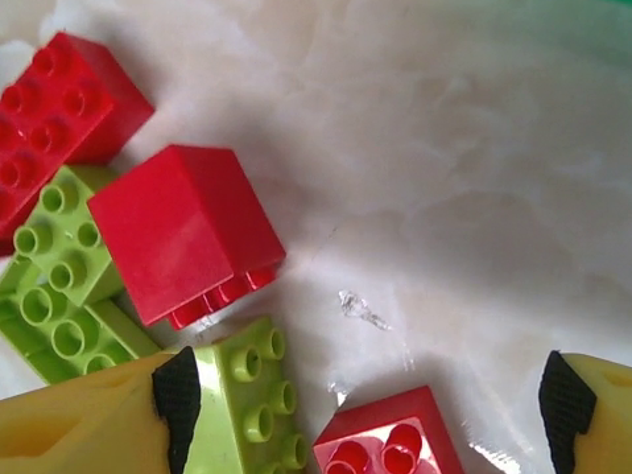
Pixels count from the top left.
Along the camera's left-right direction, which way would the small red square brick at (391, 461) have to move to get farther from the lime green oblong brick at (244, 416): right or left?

right

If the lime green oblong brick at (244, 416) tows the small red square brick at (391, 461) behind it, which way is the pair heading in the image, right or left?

left

